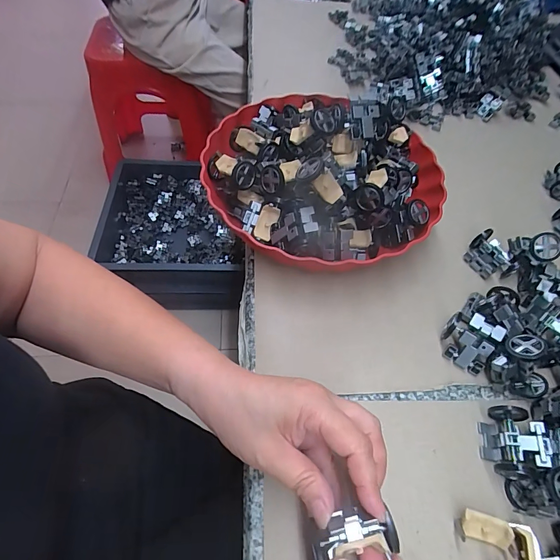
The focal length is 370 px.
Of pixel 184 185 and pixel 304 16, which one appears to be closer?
pixel 304 16

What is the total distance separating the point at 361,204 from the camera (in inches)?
13.28

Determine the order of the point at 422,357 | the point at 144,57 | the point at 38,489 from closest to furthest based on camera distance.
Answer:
the point at 38,489
the point at 422,357
the point at 144,57

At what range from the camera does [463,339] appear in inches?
12.62

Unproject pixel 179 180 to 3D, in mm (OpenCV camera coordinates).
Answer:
(-345, -341, 1260)

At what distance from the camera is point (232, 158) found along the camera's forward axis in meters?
0.37

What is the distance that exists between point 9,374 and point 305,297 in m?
0.23

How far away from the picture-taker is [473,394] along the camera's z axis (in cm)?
31.4

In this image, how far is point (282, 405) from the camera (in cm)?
22.3

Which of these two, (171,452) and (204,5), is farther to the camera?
(204,5)

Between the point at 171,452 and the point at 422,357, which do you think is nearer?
the point at 422,357

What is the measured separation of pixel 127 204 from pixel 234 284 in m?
0.51

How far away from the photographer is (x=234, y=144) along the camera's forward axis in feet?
1.28

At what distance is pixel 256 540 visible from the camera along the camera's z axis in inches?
9.78

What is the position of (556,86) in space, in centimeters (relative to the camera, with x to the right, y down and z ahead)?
(43.3, -30.3, 57.6)

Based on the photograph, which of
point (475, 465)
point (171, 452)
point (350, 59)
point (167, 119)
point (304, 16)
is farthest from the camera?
point (167, 119)

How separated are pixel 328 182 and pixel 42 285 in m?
0.24

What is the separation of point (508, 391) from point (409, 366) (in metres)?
0.08

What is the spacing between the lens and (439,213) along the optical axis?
0.36 m

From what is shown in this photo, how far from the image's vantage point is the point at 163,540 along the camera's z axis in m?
0.34

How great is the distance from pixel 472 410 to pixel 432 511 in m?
0.09

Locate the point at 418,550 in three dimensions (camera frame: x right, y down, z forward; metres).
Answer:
(0.094, 0.184, 0.251)

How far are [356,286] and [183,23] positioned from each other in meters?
1.11
